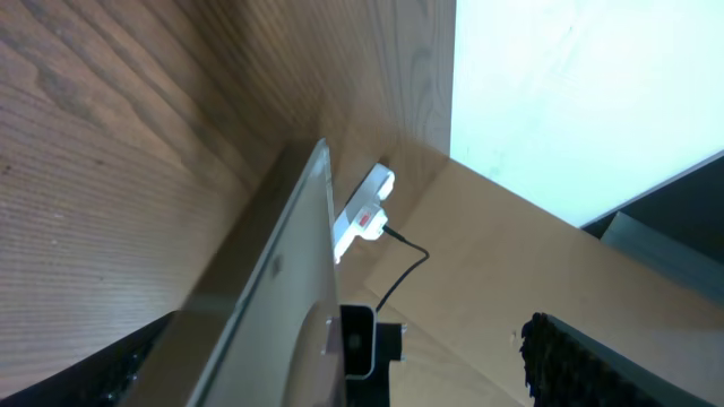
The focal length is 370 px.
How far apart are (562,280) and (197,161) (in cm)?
83.6

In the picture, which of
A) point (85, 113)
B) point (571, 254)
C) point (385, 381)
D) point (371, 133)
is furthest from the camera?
point (571, 254)

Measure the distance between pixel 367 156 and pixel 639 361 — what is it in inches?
28.86

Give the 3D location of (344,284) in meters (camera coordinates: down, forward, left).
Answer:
(0.178, 0.813, 0.046)

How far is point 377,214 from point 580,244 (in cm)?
59.3

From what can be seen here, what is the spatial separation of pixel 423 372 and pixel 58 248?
793 mm

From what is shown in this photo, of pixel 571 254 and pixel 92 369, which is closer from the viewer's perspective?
pixel 92 369

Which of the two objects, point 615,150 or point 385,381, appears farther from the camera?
point 615,150

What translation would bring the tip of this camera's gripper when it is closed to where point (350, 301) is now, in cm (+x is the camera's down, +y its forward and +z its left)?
(21.3, 83.7, 3.7)

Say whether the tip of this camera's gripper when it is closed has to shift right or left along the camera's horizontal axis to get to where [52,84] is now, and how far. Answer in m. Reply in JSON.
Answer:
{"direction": "left", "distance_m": 0.137}

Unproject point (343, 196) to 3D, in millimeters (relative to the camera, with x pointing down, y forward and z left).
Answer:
(-11, 524, 31)

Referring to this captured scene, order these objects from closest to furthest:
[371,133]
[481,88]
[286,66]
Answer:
1. [286,66]
2. [371,133]
3. [481,88]

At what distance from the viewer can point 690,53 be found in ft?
1.148

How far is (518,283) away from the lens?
2.802ft

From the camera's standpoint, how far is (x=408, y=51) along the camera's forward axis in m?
0.439

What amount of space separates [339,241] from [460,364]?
0.493 meters

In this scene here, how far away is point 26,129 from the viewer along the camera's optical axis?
6.40 inches

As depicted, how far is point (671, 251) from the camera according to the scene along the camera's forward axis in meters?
0.835

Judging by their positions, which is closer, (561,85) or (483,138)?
(561,85)

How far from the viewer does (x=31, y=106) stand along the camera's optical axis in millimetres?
159

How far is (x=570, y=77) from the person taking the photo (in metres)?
0.467

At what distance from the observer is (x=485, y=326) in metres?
0.841

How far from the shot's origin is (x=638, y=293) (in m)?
0.794

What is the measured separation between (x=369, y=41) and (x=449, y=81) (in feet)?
1.042

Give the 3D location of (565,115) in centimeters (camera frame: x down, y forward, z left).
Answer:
(-13.1, 54.3, -29.7)

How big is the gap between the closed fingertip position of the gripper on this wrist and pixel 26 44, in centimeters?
17.5

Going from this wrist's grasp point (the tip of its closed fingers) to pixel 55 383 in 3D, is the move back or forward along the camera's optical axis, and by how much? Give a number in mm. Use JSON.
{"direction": "back", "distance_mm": 36}
